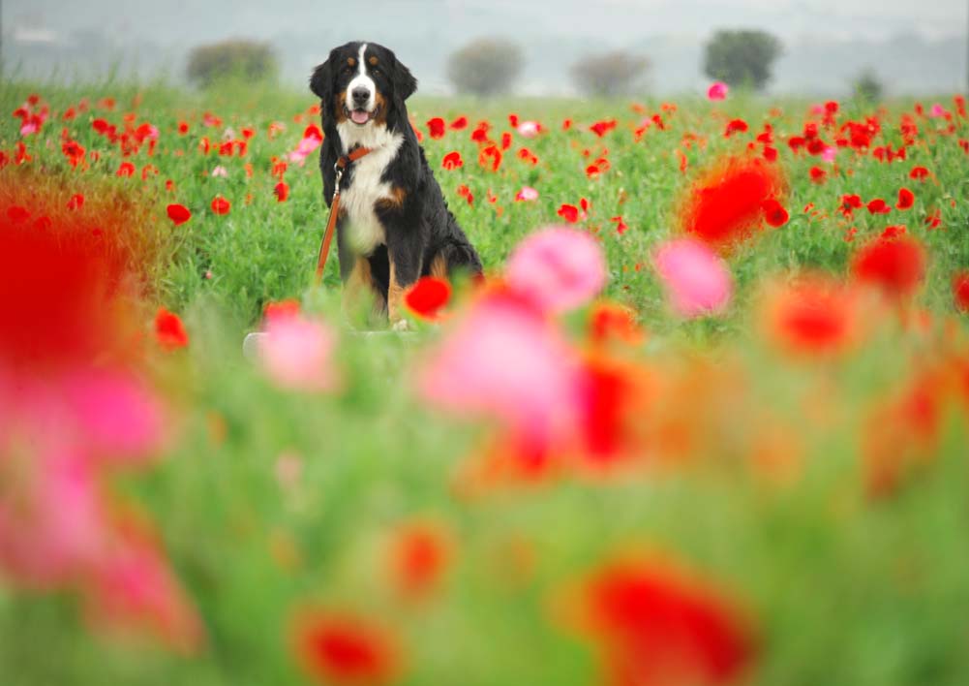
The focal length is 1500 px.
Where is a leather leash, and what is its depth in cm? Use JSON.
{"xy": [335, 206], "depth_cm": 432.4}
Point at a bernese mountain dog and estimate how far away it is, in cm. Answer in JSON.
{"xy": [381, 181], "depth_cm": 465.8}
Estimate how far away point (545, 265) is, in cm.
240.0
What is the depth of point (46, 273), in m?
2.205
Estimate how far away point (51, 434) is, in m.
2.273
